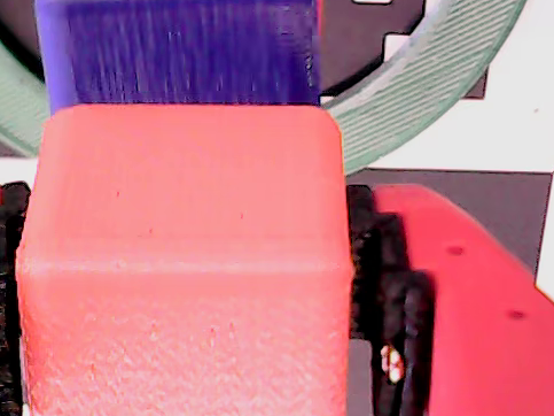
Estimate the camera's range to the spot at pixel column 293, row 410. 103 millimeters
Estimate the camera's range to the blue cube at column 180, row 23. 119 millimeters
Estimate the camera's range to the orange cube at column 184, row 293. 98 millimeters
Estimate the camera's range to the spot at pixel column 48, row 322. 99 millimeters
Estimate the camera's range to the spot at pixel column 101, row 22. 120 millimeters
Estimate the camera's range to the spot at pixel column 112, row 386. 102 millimeters
